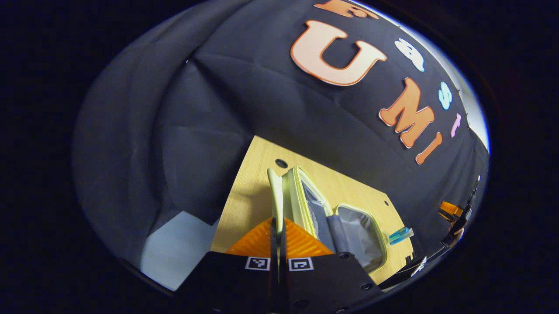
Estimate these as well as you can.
**How far does the camera sit from point 189,158, in inches?**
21.3in

**Please tell me the depth of point 213,108 as seen from the camera. Use inches.**
18.7in

**Depth reading at point 364,124, in inches?**
20.7in

**What's the depth to point 267,140, in inches?**
25.7in

